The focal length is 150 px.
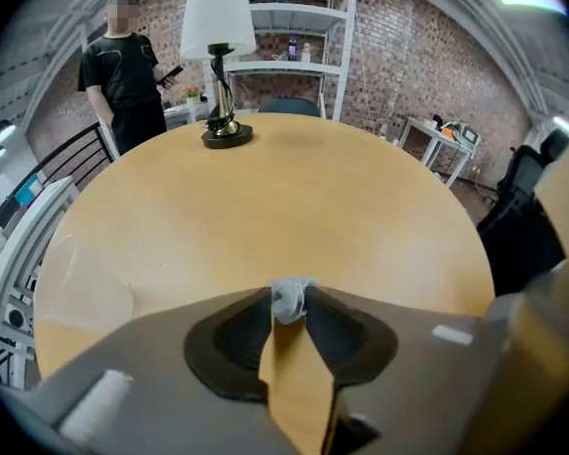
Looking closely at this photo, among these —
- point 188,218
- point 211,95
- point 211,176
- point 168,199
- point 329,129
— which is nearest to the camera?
point 188,218

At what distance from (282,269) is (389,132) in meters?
2.430

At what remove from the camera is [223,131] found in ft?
0.981

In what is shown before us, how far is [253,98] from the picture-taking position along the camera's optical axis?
4.380 ft

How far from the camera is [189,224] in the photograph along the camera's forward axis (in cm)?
17.1

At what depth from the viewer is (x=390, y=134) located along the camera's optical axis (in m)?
1.586

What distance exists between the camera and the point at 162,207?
189 millimetres

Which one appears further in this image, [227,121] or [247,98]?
[247,98]

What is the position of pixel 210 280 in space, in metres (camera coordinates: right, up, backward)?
(-0.070, -0.050, -0.130)

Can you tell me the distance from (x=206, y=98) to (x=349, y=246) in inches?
67.70

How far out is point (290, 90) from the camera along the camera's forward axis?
4.206ft

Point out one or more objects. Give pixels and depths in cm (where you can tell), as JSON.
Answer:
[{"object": "clear cup", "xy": [81, 284]}, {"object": "table", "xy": [319, 195], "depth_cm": 20.7}]

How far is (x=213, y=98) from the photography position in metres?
0.843

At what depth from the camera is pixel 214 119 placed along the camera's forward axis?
0.279m

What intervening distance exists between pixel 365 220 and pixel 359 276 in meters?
0.080

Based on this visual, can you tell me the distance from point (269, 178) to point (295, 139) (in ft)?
0.632

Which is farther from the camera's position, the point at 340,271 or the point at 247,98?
the point at 247,98

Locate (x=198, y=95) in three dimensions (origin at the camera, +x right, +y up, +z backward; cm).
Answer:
(-77.0, 113.4, -93.7)
